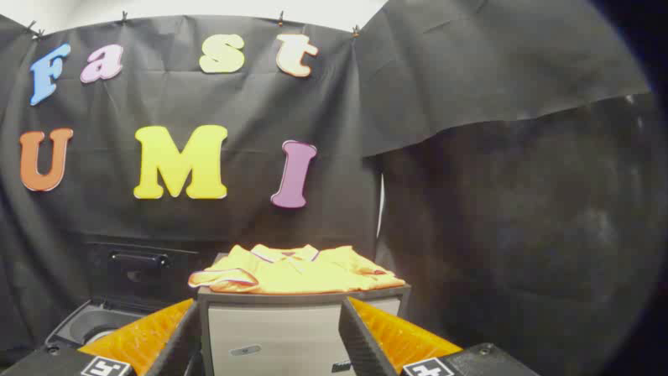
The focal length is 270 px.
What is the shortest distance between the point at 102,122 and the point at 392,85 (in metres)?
1.16

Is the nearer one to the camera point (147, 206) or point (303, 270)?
point (303, 270)

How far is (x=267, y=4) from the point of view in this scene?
103.1cm

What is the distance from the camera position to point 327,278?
0.49 meters

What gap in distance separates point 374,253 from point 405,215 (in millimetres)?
256

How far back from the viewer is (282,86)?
3.362 feet

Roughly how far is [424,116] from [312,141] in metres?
0.47

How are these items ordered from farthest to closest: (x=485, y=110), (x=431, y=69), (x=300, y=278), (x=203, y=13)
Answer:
1. (x=203, y=13)
2. (x=431, y=69)
3. (x=485, y=110)
4. (x=300, y=278)

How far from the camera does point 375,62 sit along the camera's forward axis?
102.7 centimetres

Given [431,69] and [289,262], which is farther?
[431,69]

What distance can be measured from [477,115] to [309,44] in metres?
0.85

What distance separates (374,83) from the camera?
3.412 ft

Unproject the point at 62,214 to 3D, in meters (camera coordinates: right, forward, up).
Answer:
(-1.083, 0.670, -0.114)

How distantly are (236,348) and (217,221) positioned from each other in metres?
0.64

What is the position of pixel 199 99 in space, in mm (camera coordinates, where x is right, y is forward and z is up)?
(-505, 908, 408)

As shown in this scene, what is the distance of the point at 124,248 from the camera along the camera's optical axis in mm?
544

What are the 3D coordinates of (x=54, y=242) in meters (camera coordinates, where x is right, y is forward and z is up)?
(-1.144, 0.642, -0.257)

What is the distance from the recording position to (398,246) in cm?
94.4

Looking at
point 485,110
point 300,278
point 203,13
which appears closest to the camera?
point 300,278

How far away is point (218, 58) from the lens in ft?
3.08

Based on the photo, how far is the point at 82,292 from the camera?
0.68m

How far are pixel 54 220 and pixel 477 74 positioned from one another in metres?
1.62

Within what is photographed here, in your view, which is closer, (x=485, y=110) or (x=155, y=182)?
(x=485, y=110)
